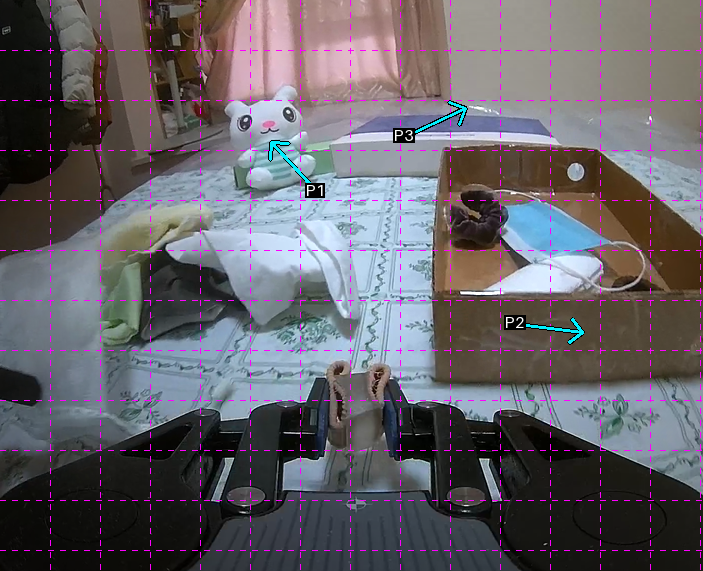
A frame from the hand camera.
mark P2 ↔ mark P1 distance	529 millimetres.
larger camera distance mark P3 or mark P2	Mark P3.
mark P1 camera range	563 millimetres.
